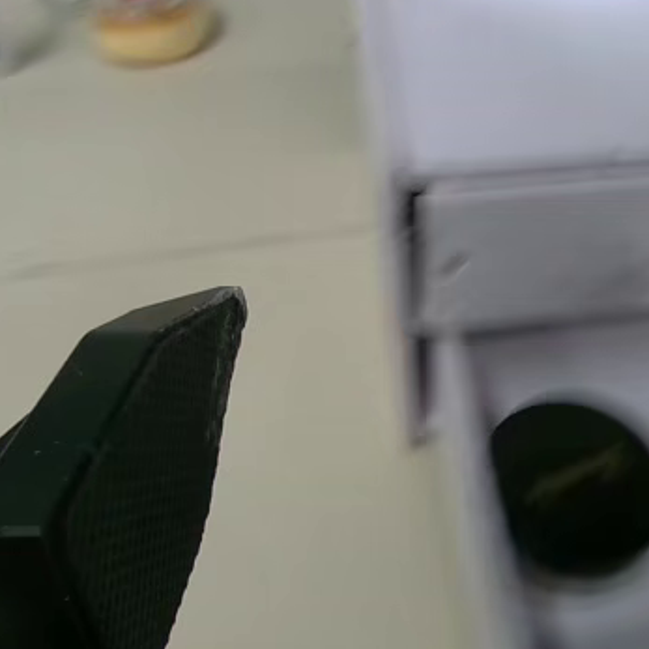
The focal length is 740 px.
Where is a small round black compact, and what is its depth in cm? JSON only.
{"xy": [582, 485], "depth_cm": 20.2}
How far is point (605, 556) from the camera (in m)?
0.19
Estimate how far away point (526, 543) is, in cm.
19.2
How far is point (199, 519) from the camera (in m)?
0.08
